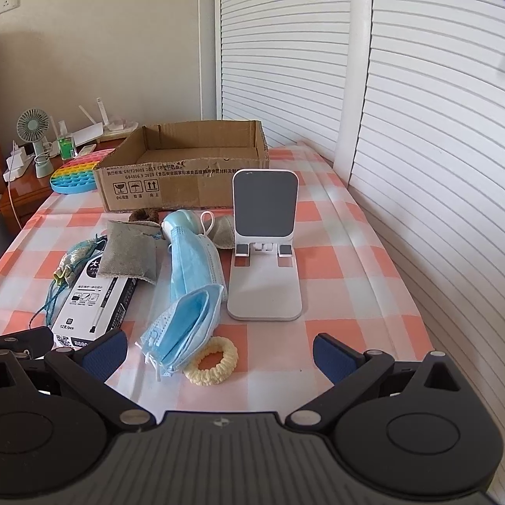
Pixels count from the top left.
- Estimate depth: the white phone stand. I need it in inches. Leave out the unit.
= 12.0
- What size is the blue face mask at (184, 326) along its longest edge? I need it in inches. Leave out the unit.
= 3.5
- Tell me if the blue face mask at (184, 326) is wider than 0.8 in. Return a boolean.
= True
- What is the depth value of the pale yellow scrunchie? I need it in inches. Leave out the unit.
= 8.6
